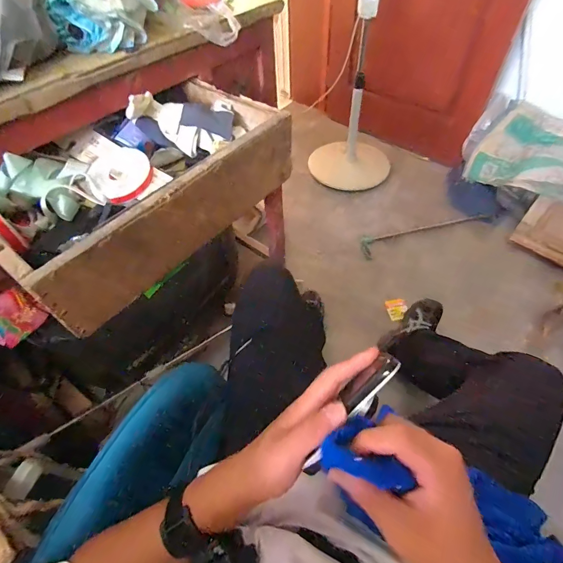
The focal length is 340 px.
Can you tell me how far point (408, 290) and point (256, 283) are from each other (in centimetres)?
67.9

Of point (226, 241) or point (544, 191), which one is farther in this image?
point (544, 191)

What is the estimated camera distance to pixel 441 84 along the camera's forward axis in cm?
141.3

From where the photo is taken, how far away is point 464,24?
1267 mm

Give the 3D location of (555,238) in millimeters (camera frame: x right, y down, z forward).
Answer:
(958, -149, 1199)

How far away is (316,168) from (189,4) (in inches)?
43.22

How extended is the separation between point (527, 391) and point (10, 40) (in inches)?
34.62

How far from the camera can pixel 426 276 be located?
1.42 meters

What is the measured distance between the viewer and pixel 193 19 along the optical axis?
53.9cm

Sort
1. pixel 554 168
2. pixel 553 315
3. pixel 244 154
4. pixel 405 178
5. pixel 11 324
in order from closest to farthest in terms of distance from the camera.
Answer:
pixel 244 154
pixel 11 324
pixel 553 315
pixel 554 168
pixel 405 178

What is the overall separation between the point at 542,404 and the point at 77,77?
0.84m

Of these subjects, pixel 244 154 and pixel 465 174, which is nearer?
pixel 244 154

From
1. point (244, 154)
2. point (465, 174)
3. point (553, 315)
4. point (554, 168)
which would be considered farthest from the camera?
point (465, 174)

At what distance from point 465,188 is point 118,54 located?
1.43m

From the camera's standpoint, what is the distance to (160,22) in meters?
0.55

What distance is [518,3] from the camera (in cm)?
114.2

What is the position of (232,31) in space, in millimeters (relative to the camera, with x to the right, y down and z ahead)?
(-80, -406, 556)

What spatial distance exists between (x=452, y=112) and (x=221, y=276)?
1189 mm

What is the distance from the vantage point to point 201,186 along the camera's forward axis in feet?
1.47

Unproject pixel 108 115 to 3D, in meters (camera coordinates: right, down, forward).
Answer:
(-0.266, -0.255, 0.528)

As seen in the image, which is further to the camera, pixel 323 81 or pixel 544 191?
pixel 323 81

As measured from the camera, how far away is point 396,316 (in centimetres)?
112.7

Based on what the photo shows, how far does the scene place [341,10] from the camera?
1526 mm
